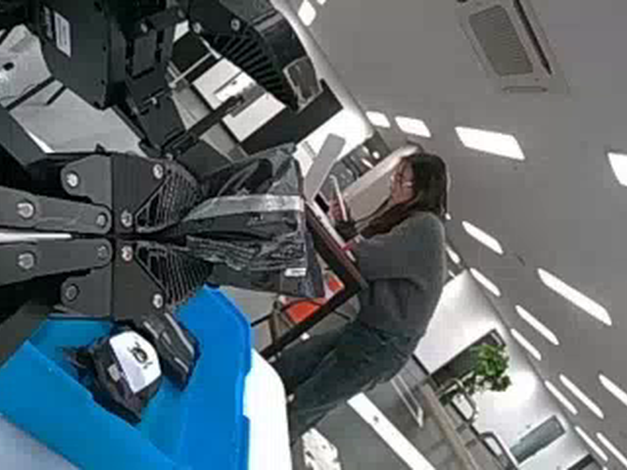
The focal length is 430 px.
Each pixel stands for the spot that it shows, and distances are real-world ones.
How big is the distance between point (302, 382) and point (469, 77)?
3.246 m

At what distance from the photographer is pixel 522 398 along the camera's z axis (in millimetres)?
7061

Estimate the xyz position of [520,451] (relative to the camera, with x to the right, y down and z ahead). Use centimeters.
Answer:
(352.2, 369.5, 698.0)

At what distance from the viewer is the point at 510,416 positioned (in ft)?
23.127

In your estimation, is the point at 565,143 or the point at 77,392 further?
the point at 565,143

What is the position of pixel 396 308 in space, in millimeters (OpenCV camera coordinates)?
(296, 259, 1488)

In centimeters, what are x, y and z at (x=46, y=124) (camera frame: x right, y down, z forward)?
(-156.4, -65.2, 258.8)

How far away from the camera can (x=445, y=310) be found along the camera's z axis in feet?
23.672

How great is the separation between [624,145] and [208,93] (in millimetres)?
5357

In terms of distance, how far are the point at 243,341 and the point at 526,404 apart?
26.169 feet

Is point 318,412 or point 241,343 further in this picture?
point 318,412

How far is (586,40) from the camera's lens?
7.675 feet

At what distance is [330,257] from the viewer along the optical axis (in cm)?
134.6

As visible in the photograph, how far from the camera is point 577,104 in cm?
276.8

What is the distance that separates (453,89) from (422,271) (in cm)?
329.8

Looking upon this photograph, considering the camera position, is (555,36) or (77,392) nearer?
(77,392)

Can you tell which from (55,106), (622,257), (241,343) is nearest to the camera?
(241,343)

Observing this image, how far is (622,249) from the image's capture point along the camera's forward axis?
133.73 inches

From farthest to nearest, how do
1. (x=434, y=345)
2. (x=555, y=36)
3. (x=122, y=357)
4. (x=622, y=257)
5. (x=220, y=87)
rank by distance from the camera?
(x=434, y=345) → (x=220, y=87) → (x=622, y=257) → (x=555, y=36) → (x=122, y=357)

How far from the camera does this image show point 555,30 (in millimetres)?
2500

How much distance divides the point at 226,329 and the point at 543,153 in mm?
3657

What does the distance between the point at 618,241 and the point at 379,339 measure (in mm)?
3000

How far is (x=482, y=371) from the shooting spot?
7.104 meters
